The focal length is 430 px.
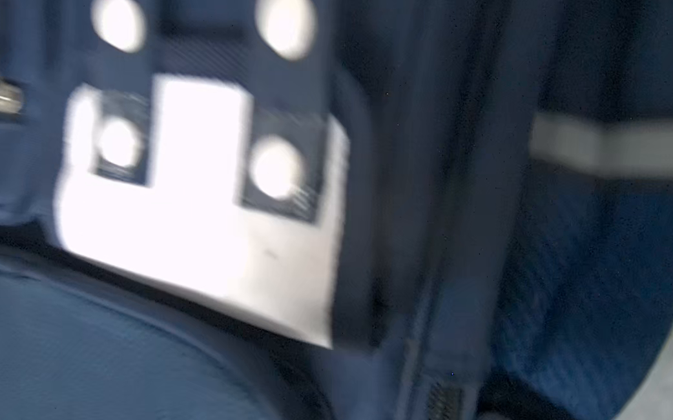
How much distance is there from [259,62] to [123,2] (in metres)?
0.05

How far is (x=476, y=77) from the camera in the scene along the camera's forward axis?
11.0cm

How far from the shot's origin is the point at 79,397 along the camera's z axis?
146 millimetres

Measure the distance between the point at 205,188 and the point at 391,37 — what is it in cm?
6.2

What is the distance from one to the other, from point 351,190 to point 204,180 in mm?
44

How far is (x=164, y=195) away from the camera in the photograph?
128 millimetres

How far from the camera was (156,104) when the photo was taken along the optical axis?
0.417 feet

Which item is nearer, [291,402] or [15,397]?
[291,402]

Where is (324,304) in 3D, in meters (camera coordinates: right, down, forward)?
(-0.004, 0.023, 0.111)

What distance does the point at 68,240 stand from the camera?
0.14 metres

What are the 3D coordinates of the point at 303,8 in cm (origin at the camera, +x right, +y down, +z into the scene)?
(-0.8, -4.4, 10.6)

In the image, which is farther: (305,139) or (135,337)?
(135,337)

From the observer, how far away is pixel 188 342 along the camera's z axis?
0.413ft

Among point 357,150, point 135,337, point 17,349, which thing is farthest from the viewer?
point 17,349

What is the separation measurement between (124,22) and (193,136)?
0.128 feet

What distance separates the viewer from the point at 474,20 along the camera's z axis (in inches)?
4.28

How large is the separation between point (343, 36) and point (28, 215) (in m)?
0.13

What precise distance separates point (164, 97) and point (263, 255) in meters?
0.05

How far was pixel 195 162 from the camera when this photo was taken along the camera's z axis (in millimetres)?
124

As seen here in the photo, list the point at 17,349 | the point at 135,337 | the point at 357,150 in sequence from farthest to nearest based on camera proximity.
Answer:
the point at 17,349 > the point at 135,337 > the point at 357,150

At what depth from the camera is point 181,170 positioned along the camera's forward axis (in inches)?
4.95

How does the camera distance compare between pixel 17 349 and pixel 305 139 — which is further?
pixel 17 349

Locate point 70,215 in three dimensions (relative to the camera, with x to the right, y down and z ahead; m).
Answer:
(-0.091, 0.002, 0.141)
